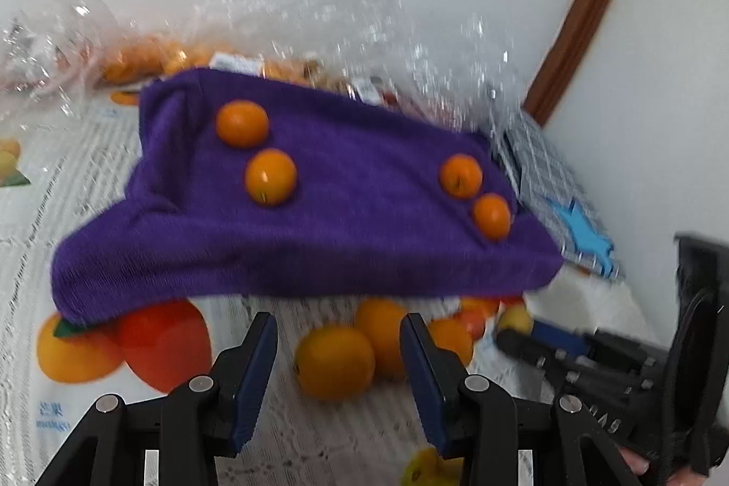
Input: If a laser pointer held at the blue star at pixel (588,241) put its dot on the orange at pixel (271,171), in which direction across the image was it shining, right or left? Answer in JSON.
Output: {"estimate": "left"}
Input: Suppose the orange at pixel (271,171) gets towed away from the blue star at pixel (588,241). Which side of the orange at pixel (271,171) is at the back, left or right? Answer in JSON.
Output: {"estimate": "right"}
